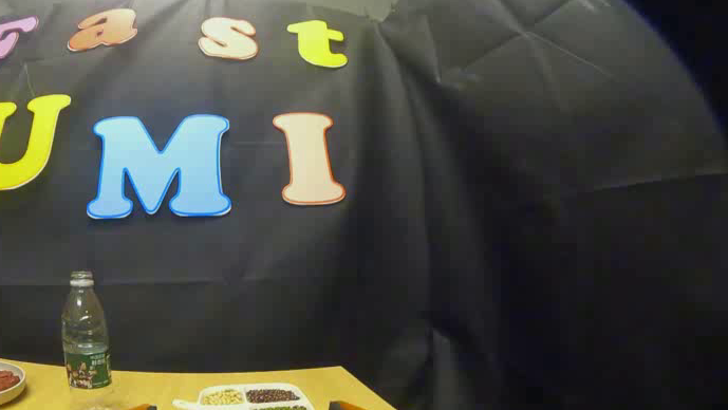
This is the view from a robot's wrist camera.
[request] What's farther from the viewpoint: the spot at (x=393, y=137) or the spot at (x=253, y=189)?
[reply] the spot at (x=393, y=137)
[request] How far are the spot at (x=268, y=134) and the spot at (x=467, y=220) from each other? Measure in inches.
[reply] about 22.7 inches
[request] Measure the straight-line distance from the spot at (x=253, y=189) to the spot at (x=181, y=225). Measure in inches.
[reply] about 8.1 inches
